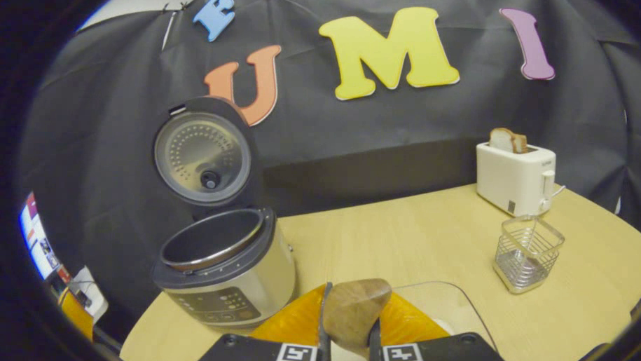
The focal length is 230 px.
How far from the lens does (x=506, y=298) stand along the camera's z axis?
21.1 cm

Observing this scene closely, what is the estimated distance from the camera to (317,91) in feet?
2.08

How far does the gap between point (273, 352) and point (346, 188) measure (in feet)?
2.14

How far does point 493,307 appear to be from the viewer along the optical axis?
20.8 cm

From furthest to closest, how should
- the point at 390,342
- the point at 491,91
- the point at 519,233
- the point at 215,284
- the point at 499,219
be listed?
the point at 491,91 → the point at 499,219 → the point at 519,233 → the point at 215,284 → the point at 390,342

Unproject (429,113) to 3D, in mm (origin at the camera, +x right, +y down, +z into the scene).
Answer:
(288, -215, 553)

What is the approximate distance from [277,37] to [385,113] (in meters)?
0.47

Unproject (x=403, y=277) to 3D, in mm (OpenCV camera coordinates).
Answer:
(142, 186, 346)

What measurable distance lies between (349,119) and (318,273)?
1.504 ft

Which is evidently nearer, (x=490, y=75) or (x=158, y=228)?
(x=490, y=75)

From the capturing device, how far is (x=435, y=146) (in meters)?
0.58

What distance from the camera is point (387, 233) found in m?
0.50

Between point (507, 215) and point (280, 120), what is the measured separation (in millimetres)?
698

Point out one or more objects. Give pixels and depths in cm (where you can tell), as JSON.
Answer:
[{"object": "wooden spoon", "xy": [355, 311], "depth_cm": 9.0}, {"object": "wire chopstick holder", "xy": [527, 254]}, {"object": "toaster", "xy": [517, 177], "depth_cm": 36.3}]

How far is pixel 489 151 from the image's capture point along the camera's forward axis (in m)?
0.47

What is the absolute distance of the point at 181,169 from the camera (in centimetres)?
44.7

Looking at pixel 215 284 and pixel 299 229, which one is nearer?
pixel 215 284

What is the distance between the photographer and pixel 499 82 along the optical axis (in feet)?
1.46
